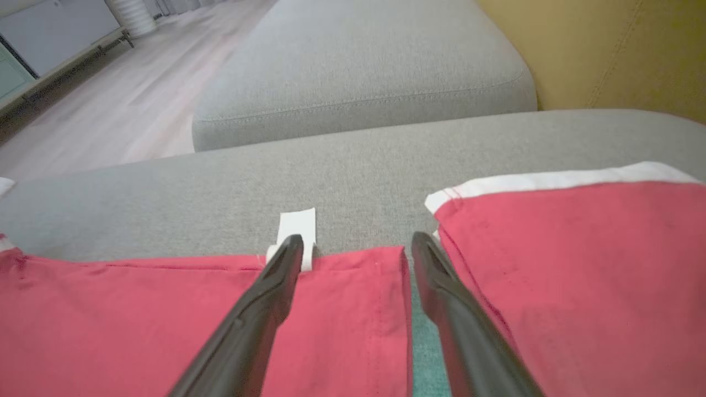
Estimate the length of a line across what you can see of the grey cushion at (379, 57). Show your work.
Real size ≈ 49.6 cm
Edges: (213, 78), (509, 42)
Size in the image = √((509 − 213)² + (78 − 42)²) = 298 px
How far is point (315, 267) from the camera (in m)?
0.158
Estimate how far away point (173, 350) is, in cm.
13.5
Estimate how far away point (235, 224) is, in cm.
19.6
